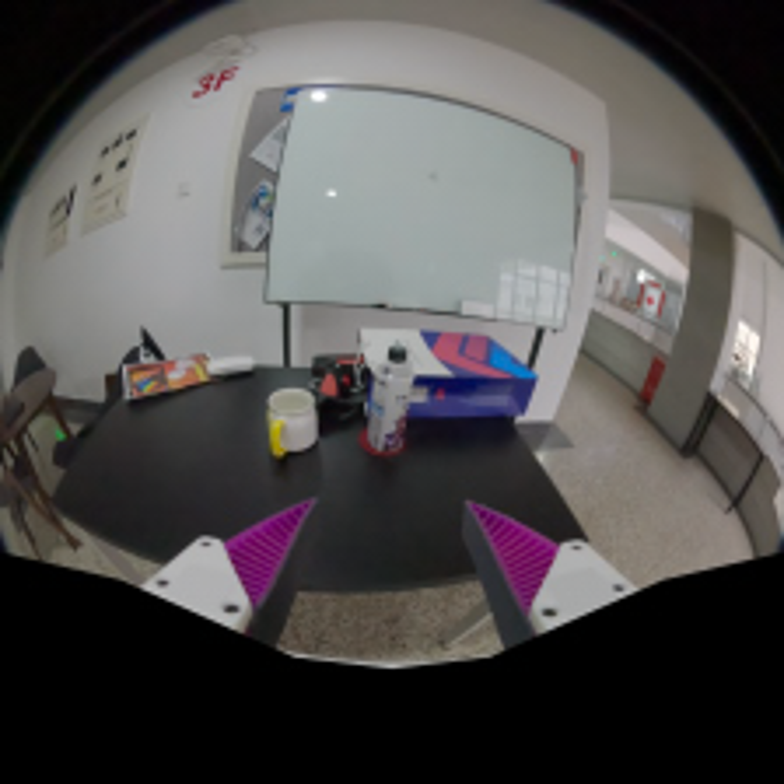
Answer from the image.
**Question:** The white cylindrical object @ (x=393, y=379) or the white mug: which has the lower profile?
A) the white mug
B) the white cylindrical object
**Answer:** A) the white mug

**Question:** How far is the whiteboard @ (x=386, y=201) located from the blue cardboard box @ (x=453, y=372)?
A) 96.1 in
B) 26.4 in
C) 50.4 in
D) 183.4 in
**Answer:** B) 26.4 in

